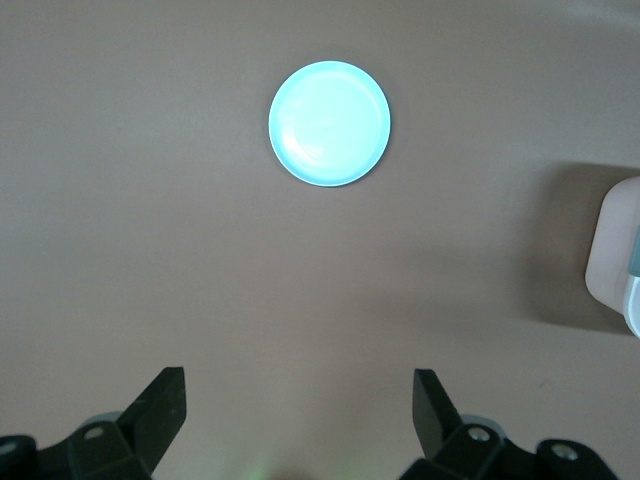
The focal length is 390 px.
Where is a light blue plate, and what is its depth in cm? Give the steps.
Pixel: (330, 117)
Opposite edges: (330, 61), (330, 186)
Size in pixels = 186 - 61 = 125 px
Physical size ≈ 18.6 cm
Distance from the camera = focal length × physical size / size in pixels = 390 × 18.6 / 125 = 58.0 cm
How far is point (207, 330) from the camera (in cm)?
67.1
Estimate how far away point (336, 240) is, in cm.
63.1
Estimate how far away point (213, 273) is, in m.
0.655
